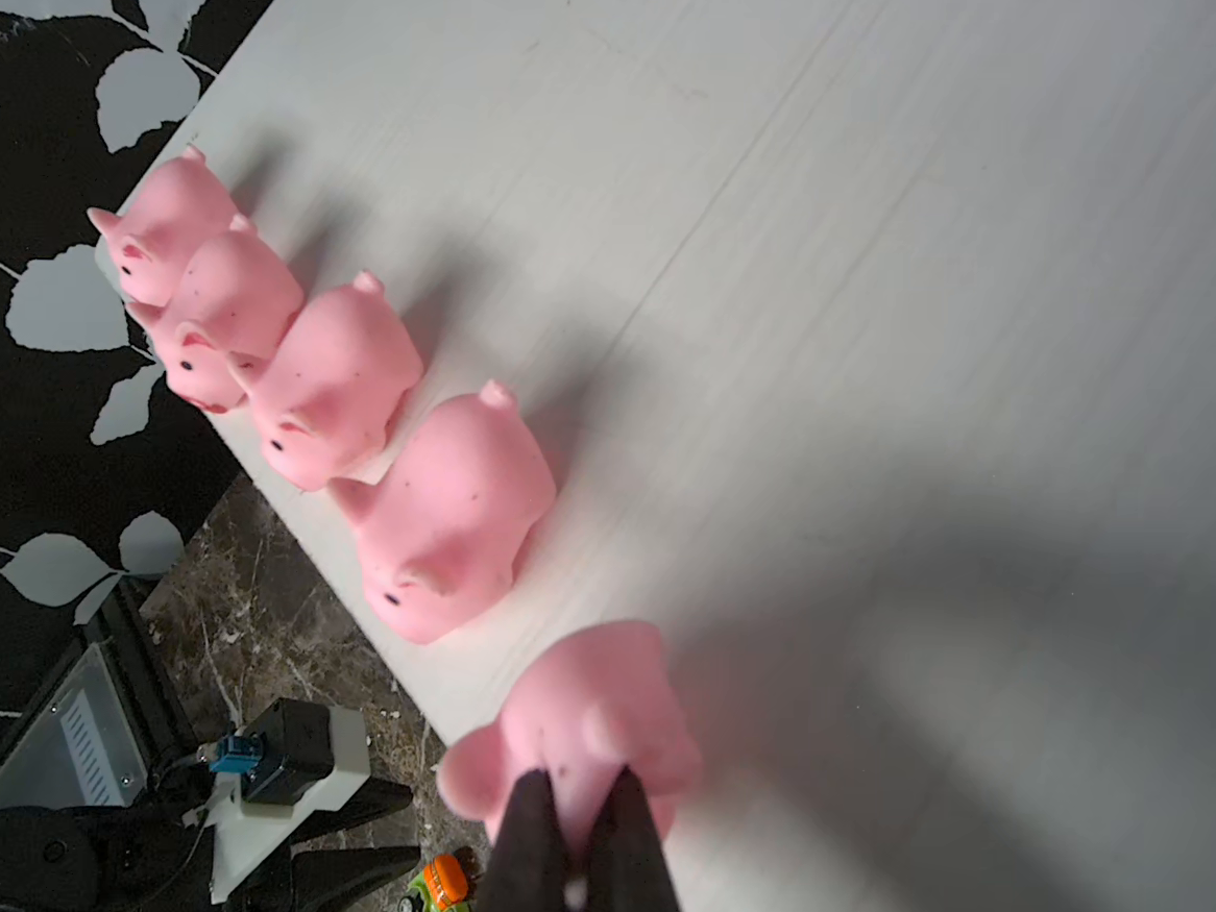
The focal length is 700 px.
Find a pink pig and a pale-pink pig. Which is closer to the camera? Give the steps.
Pink pig: pixel (441, 523), depth ≈ 12.7 cm
Pale-pink pig: pixel (218, 328), depth ≈ 18.6 cm
Depths: 12.7 < 18.6
Answer: pink pig
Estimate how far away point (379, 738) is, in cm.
54.7
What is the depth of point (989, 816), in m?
0.096
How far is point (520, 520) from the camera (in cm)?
13.4
